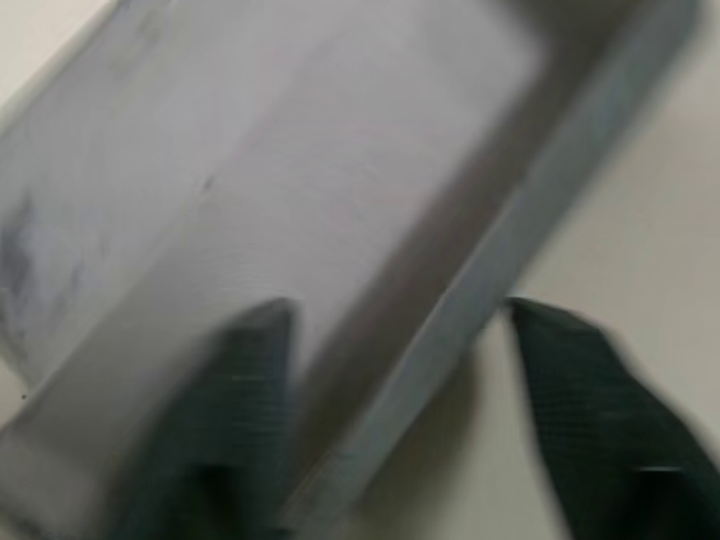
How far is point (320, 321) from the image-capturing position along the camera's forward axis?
0.10 meters

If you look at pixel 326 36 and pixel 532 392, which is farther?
pixel 326 36

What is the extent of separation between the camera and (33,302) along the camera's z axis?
100 mm

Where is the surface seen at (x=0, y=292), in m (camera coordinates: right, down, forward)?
(-0.074, 0.005, 0.101)

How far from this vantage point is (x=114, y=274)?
0.10 meters

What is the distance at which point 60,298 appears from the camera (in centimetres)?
10.0

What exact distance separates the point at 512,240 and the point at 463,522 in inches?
2.07

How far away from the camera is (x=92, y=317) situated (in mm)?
99

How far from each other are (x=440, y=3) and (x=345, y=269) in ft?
0.22

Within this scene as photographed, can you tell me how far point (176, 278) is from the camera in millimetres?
105

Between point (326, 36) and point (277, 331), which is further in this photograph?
point (326, 36)

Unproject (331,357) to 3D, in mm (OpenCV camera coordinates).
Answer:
(-6, 17, 100)

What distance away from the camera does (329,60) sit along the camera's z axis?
0.12 m

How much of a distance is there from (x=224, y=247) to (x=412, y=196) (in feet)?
0.14

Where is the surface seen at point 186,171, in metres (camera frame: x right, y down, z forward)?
(-0.038, -0.022, 0.111)

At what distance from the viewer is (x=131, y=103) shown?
0.366ft

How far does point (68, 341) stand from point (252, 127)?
0.06 m

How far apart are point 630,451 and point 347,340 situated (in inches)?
2.09

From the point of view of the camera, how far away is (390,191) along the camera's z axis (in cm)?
11.2

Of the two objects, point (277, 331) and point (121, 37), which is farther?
point (121, 37)

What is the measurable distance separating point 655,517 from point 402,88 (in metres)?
0.10
